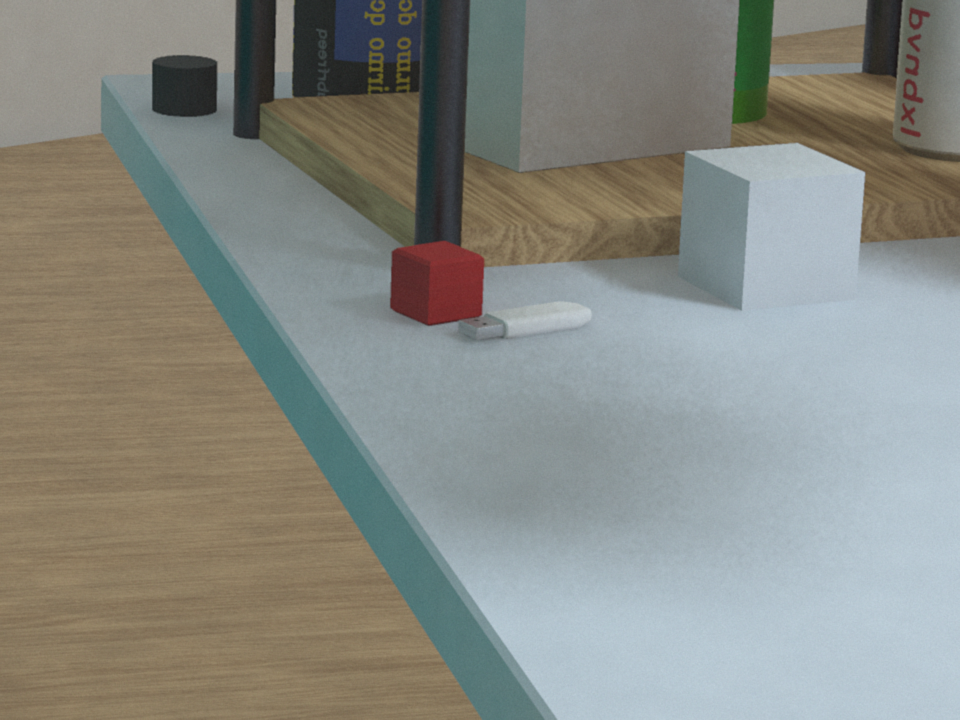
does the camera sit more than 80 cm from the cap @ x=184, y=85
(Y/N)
Y.
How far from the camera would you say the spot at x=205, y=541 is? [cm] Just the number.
287
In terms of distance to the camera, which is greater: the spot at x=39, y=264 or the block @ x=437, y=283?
spot at x=39, y=264
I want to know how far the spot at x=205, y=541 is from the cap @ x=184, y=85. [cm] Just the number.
136
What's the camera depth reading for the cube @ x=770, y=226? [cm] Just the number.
126
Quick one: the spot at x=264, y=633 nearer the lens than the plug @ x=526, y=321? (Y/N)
N.
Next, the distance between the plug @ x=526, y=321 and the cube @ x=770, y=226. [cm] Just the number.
11
